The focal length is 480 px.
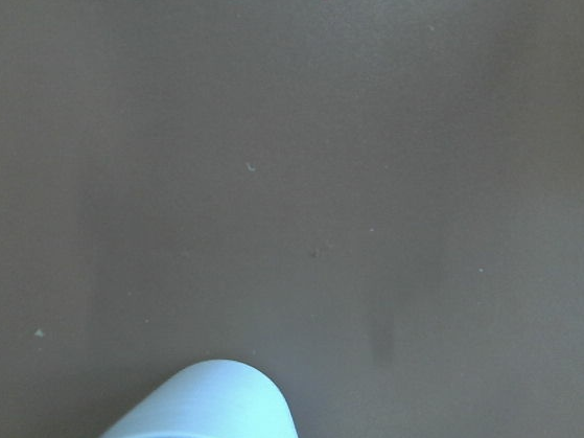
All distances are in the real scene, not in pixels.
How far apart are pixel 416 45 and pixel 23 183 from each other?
169mm

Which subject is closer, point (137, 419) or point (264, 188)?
point (137, 419)

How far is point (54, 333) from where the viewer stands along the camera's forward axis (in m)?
0.199

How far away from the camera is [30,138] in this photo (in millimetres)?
196

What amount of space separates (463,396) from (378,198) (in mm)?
89

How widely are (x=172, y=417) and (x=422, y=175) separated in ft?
0.424

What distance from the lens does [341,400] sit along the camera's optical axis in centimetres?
20.0

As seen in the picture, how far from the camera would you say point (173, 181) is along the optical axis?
0.644ft

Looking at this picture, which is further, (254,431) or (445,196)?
(445,196)

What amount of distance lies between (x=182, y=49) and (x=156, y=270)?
9.0 cm

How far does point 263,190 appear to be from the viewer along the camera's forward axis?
0.196 metres

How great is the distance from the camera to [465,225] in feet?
0.646

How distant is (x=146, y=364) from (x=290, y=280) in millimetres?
68

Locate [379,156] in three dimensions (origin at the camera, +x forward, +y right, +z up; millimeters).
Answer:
(196, 36, 26)

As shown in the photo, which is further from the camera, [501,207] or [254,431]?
[501,207]

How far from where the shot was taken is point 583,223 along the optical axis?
0.197 m

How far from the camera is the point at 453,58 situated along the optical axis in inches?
7.65

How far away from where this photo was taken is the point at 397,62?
194 millimetres

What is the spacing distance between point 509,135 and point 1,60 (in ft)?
0.682

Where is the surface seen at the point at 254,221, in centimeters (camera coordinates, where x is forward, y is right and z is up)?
(19.7, -1.5, -0.1)

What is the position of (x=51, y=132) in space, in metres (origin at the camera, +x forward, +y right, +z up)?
(0.195, -0.097, 0.035)
